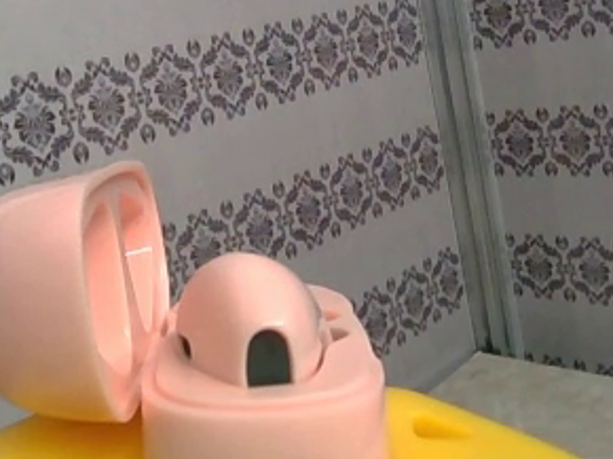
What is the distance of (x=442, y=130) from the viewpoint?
0.880m

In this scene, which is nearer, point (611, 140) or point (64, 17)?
point (64, 17)

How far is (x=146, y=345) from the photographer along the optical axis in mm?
84

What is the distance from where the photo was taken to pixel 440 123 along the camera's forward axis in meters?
0.878

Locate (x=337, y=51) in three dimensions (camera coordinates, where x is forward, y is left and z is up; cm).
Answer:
(76.7, -2.9, 16.6)

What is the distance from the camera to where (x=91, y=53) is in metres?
0.590

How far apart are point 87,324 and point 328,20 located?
0.720 metres

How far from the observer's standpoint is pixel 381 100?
81.4 centimetres

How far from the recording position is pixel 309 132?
2.453 ft

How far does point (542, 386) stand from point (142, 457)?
2.510ft

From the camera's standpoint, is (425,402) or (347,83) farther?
(347,83)

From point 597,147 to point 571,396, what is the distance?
230 mm

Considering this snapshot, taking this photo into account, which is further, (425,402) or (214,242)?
(214,242)

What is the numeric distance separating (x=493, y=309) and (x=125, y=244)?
86.7 centimetres

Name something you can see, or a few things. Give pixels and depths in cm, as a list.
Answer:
- open pink charging case (258, 449): 6.2 cm

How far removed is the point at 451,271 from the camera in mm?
902

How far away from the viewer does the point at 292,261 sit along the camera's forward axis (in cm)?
74.2

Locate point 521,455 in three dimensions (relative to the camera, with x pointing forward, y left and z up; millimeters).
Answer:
(73, -18, -19)
